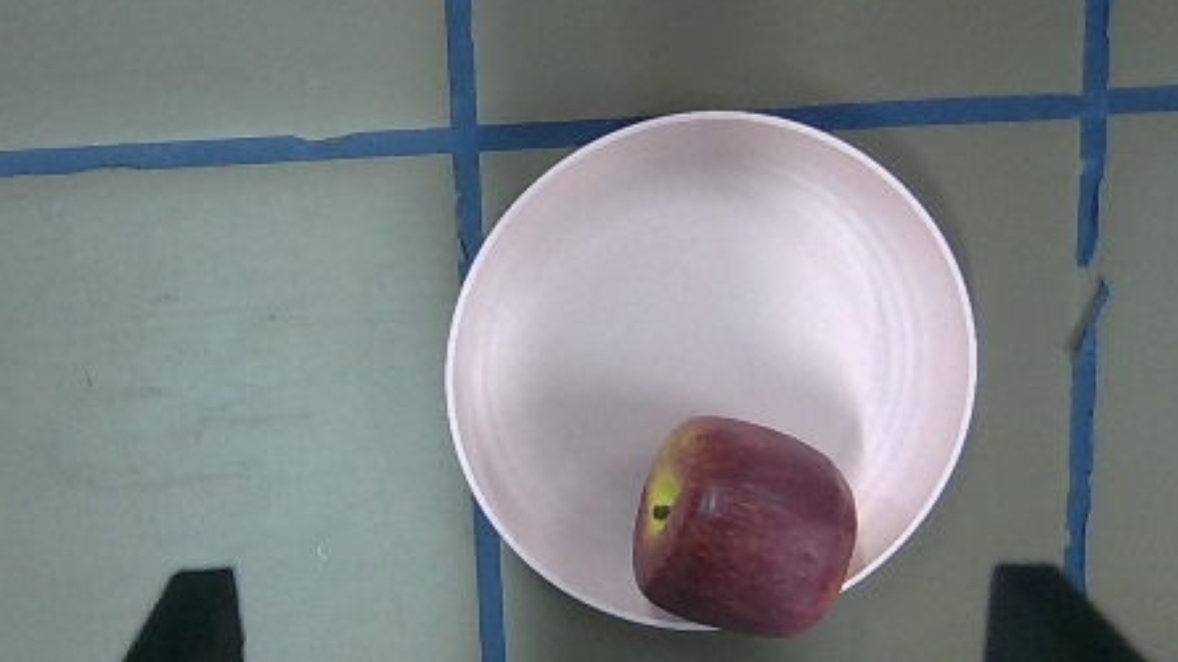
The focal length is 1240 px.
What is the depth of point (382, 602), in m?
0.501
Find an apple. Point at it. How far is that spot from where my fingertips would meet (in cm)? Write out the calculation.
Where the fingertips would meet: at (611, 597), depth: about 15.9 cm
Apple: at (745, 520), depth: about 41.3 cm
Forward = object depth - fingertip depth = 41.3 - 15.9 = 25.4 cm
Right of the fingertips: about 6.3 cm
Down from the fingertips: about 3.6 cm
Distance = sqrt(forward^2 + right^2 + down^2) = sqrt(25.4^2 + 6.3^2 + 3.6^2) = 26.4 cm
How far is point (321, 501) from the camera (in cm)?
49.3
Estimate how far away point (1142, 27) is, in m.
0.466
